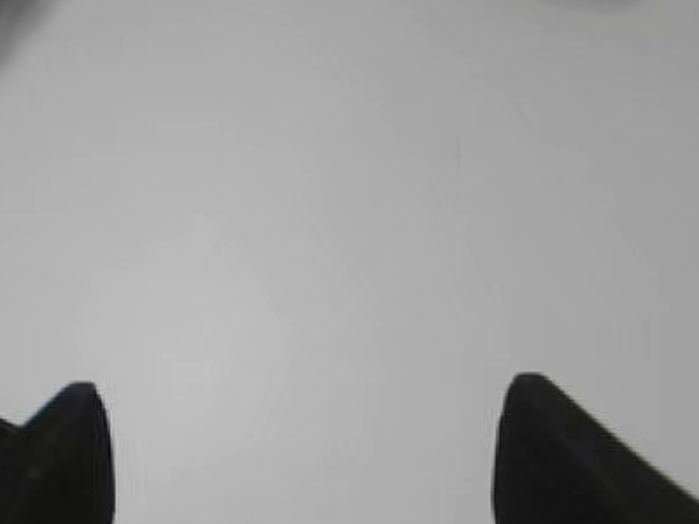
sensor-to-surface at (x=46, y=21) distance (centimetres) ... 45.3
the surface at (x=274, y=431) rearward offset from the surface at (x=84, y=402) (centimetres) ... 24.0
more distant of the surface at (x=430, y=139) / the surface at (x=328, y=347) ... surface at (x=430, y=139)
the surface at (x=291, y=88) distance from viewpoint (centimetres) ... 44.1
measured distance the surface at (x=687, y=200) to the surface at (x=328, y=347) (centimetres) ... 19.1
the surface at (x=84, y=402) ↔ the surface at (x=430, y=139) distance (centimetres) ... 34.0
